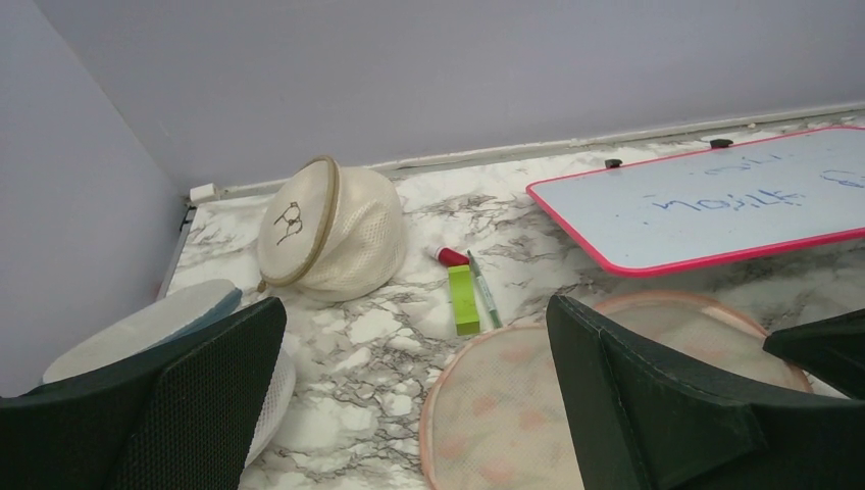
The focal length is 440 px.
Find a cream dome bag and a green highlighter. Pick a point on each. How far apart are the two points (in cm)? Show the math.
Cream dome bag: pixel (332, 235), depth ≈ 45.4 cm
Green highlighter: pixel (466, 316), depth ≈ 47.3 cm
Difference in the image plane ≈ 16.4 cm
Depth difference = 47.3 - 45.4 = 1.9 cm
Total distance = sqrt(difference in the image plane^2 + depth difference^2) = sqrt(16.4^2 + 1.9^2) = 16.5 cm
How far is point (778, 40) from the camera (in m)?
0.586
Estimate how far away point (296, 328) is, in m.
0.502
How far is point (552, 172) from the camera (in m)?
0.629
